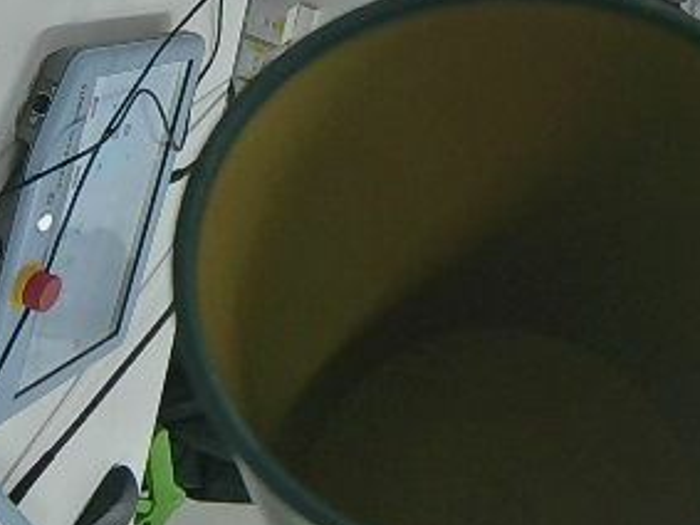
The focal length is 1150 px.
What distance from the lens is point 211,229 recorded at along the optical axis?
126mm

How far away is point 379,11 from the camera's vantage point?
0.434 feet

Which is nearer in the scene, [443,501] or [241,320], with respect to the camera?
[241,320]

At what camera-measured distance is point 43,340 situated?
0.922 metres

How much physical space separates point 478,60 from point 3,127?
0.701m

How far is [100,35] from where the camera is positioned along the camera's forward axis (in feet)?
2.850

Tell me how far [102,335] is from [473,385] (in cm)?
88.1

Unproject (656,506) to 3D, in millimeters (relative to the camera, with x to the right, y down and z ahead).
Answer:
(46, 36, 172)

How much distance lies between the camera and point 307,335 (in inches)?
6.63

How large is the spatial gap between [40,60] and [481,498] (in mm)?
689

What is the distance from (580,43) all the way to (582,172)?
0.023m

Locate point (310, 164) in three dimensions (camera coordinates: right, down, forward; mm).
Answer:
(-5, -12, 143)

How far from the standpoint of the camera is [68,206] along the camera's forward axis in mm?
864

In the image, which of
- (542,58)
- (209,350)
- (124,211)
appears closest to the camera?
(209,350)

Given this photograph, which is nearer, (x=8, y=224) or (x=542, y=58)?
(x=542, y=58)

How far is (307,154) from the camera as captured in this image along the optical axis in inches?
5.58

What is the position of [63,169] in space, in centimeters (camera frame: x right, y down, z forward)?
(-20.2, -6.6, 82.9)

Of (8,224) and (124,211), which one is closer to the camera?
(8,224)

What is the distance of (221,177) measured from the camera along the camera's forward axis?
0.126 meters

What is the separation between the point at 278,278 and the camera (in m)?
0.152

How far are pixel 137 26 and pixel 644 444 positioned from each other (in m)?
0.803

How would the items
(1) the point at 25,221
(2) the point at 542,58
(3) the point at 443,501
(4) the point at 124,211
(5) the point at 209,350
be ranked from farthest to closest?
(4) the point at 124,211
(1) the point at 25,221
(3) the point at 443,501
(2) the point at 542,58
(5) the point at 209,350

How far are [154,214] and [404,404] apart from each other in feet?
2.847
